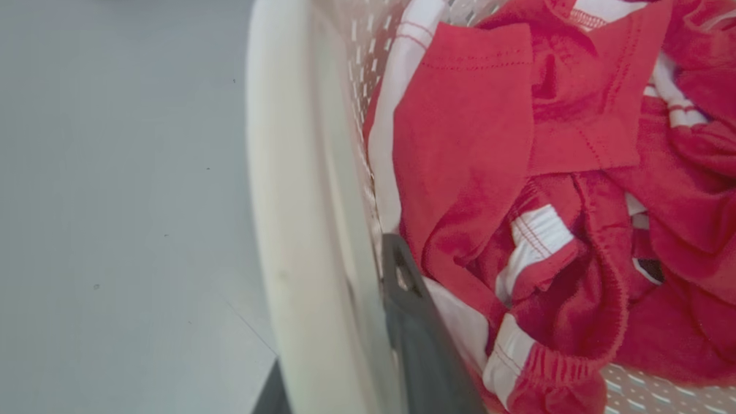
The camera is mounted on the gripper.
The spot at (35, 325) is how far from the spot at (169, 404), in cm? Leave out the unit.
8.3
Tell me the distance from the camera to the spot at (35, 325). Measure in cm. Leave out the unit.
18.5
Between the spot at (191, 35) and the spot at (169, 404), which is further from where the shot was taken?
spot at (191, 35)
Give me the depth of the spot at (231, 119). Measure in cm. Leave out the unit.
21.5
Let me know the depth of the spot at (196, 33). Measure in cm. Leave out the unit.
21.9
What's the depth to the spot at (162, 287), in cm? Leave out the unit.
19.9
